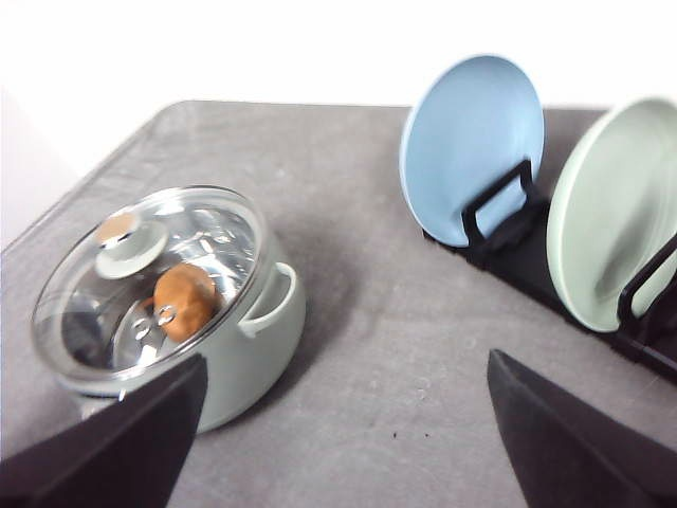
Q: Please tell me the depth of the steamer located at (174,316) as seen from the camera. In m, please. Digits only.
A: 0.482
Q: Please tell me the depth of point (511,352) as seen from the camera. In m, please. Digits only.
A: 0.463
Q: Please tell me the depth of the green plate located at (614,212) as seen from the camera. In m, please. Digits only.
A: 0.427
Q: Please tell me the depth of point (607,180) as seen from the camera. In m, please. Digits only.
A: 0.407
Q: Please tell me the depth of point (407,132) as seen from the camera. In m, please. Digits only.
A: 0.457
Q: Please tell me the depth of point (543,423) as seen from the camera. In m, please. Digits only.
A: 0.096
